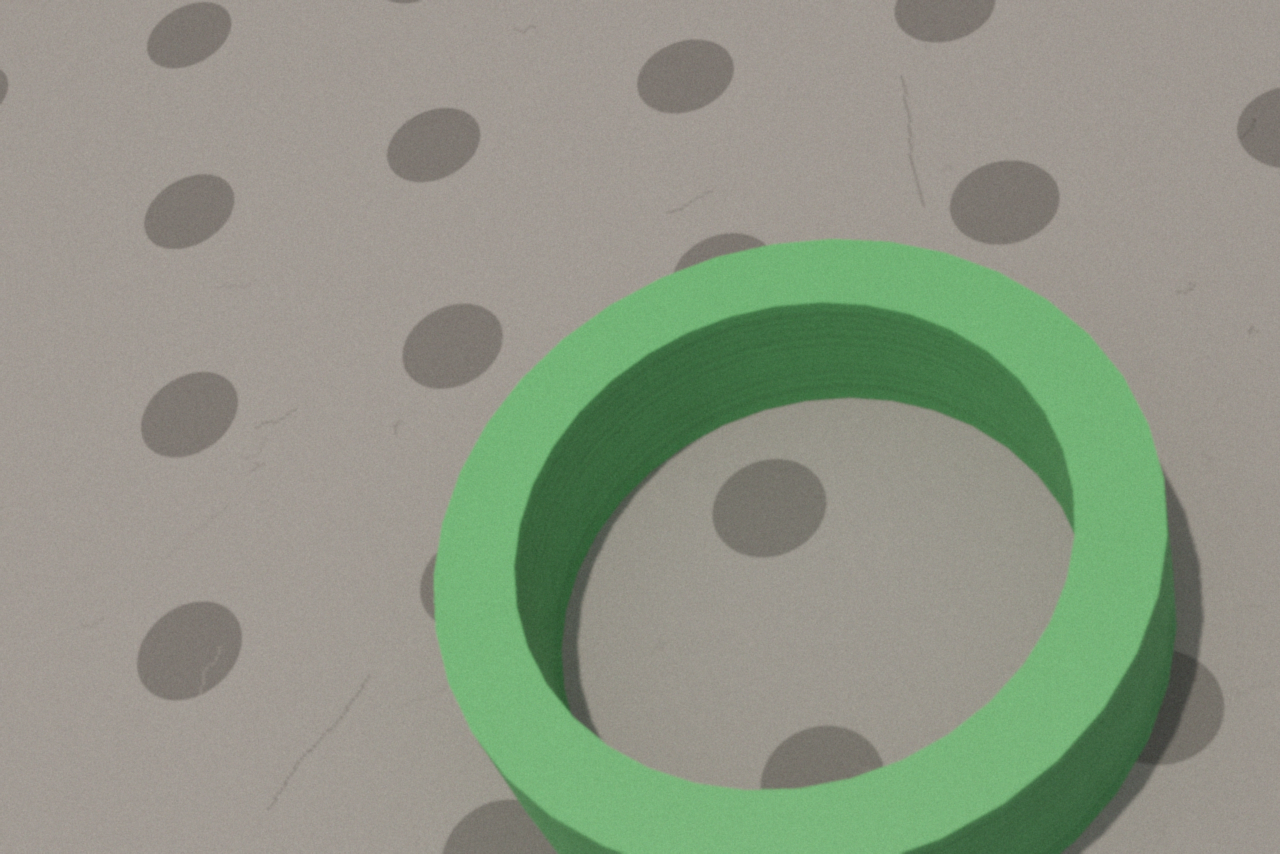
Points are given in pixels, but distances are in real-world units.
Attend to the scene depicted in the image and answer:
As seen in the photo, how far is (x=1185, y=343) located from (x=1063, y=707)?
0.08 metres

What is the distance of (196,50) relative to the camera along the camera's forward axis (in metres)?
0.41

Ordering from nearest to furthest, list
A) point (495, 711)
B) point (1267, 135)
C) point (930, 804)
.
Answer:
1. point (930, 804)
2. point (495, 711)
3. point (1267, 135)

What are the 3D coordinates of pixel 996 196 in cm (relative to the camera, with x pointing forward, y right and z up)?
(34.8, 5.6, 3.7)

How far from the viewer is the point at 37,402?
37.4 centimetres

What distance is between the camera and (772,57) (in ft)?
1.24

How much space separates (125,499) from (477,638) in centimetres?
8.8

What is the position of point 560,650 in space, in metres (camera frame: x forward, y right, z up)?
(0.319, -0.012, -0.032)

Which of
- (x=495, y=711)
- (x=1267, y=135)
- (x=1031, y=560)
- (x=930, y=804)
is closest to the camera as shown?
(x=930, y=804)

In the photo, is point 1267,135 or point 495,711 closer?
point 495,711

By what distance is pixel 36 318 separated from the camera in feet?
1.26

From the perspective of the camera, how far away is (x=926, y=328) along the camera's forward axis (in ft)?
1.01

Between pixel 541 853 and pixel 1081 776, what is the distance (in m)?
0.08

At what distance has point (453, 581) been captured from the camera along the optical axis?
30.2 cm

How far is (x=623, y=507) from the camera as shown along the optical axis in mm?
331

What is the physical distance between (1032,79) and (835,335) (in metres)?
0.07

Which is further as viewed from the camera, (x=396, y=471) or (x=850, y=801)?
(x=396, y=471)

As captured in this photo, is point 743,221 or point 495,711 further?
point 743,221

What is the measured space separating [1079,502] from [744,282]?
2.46 inches

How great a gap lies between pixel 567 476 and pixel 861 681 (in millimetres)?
51

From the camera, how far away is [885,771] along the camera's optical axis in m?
0.27

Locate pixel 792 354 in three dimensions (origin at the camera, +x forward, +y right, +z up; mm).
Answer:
(325, 23, 11)

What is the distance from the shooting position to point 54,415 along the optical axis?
14.61 inches
